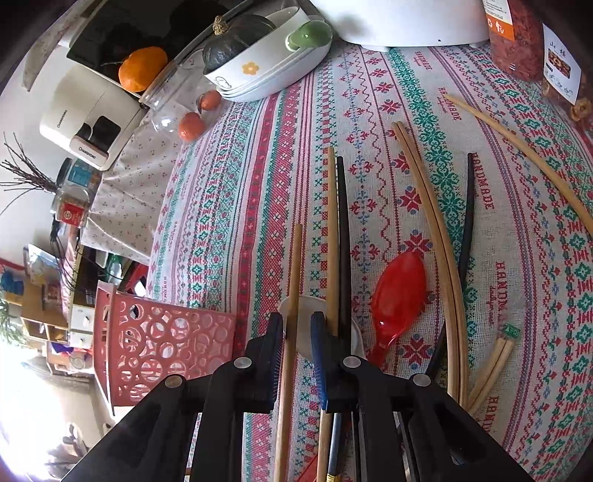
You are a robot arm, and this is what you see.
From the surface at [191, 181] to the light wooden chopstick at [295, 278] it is 0.219 m.
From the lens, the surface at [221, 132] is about 0.257 m away.
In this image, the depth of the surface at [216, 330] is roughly 0.150 m.
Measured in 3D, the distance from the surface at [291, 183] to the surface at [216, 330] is 0.122 m.
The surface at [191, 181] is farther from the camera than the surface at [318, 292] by 0.124 m.
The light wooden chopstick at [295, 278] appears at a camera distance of 0.134 m.
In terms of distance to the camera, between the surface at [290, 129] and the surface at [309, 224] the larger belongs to the surface at [290, 129].
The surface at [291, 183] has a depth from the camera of 0.169 m.
